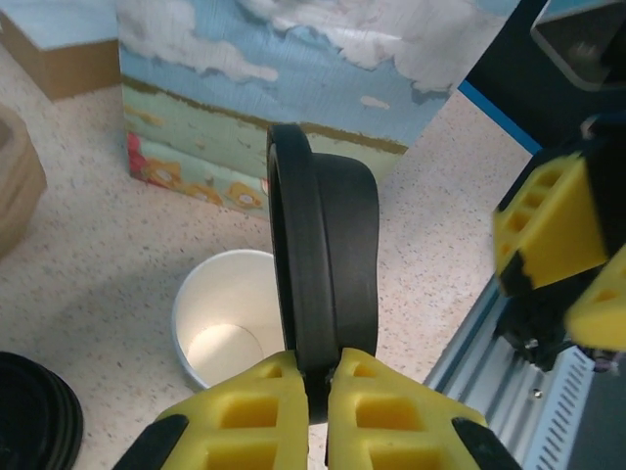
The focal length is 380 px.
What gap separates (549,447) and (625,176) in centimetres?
31.5

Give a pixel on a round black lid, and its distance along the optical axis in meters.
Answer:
(328, 264), 0.078 meters

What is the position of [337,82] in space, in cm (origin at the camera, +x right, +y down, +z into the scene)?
(1.5, -9.3, 23.4)

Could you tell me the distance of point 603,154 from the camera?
0.520ft

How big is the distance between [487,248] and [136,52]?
42.7 cm

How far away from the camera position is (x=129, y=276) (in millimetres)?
309

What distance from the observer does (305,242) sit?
7.9 cm

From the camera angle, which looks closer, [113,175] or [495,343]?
[113,175]

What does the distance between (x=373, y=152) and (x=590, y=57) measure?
15.5 cm

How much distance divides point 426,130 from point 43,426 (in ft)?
1.77

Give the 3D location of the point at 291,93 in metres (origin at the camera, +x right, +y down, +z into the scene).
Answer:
(-0.013, -0.091, 0.244)

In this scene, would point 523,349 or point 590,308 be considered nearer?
point 590,308

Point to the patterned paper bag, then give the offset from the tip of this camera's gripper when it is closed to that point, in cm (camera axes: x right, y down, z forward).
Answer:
(293, 88), offset (-1.3, -12.6, 14.7)

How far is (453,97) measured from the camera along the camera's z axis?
636mm

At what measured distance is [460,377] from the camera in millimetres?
368

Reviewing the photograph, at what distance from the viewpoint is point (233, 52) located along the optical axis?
22.5 centimetres

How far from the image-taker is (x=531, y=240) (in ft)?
0.53

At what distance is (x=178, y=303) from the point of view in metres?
0.20

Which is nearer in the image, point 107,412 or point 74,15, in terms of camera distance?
point 107,412
